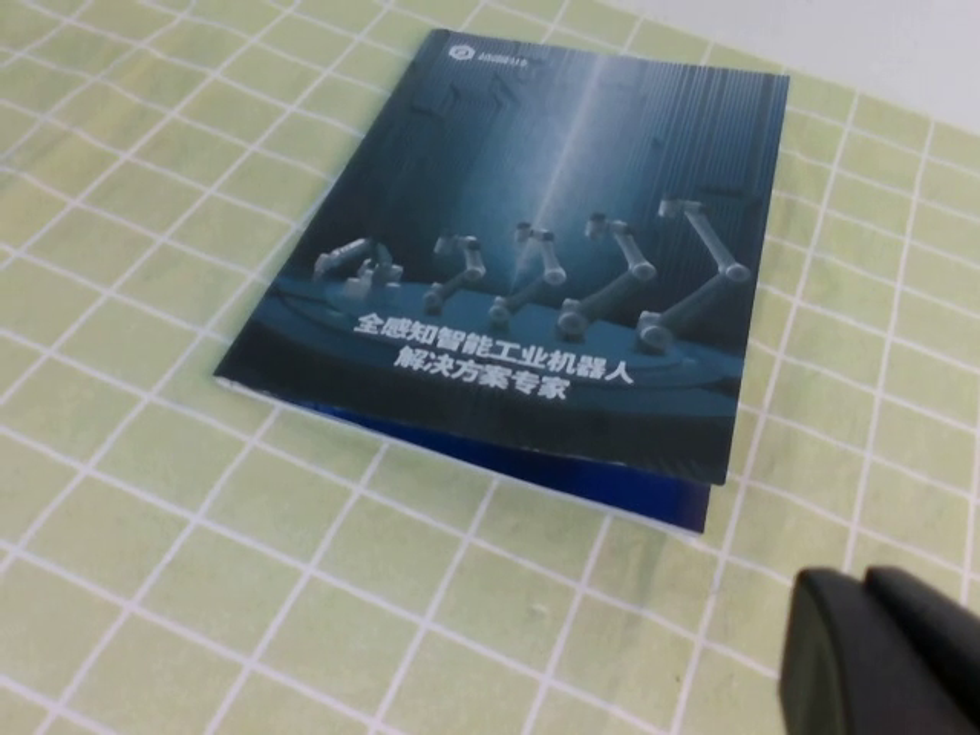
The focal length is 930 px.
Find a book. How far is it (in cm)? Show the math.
Pixel: (515, 291)
Edges: (332, 187), (750, 306)
Apparent size = √((750 − 332)² + (306 − 187)²) = 435 px
Physical size ≈ 21.5 cm
Depth = focal length × physical size / apparent size = 930 × 21.5 / 435 = 46.0 cm
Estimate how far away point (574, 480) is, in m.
0.387
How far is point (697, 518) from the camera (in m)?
0.390
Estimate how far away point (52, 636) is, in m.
0.326
